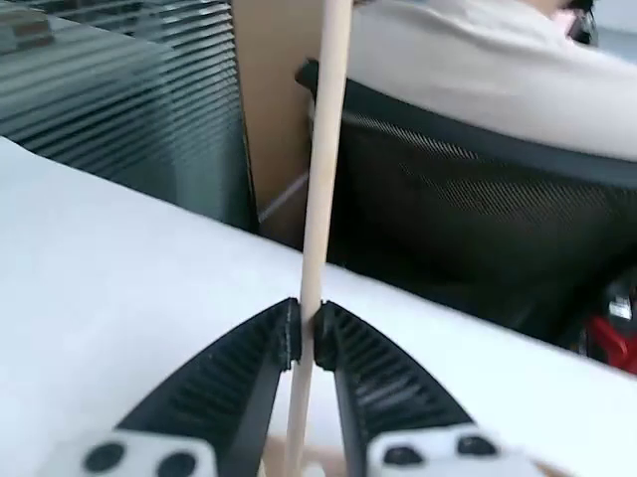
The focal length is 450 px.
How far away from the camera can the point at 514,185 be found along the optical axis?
1.629ft

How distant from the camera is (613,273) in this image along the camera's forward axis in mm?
615

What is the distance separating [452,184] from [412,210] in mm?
90

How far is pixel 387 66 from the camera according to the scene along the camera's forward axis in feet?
1.68

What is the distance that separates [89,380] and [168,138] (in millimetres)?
762

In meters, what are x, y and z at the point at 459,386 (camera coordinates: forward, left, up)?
(0.379, -0.110, -0.124)

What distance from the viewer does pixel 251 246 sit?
0.49 metres

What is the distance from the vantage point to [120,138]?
0.91 m

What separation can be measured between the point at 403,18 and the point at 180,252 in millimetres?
360

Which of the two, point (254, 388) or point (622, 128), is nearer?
point (254, 388)

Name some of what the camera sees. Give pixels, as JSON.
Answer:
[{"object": "wooden chopstick", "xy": [322, 150]}]

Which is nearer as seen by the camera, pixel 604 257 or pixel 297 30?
pixel 604 257

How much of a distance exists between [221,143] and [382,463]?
1157mm

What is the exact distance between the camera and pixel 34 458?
1.004 ft

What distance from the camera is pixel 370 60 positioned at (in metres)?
0.53

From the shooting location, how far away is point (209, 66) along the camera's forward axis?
104.6cm

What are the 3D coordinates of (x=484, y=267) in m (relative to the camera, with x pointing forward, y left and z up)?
(0.644, -0.224, -0.042)

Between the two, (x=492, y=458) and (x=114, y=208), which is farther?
(x=114, y=208)
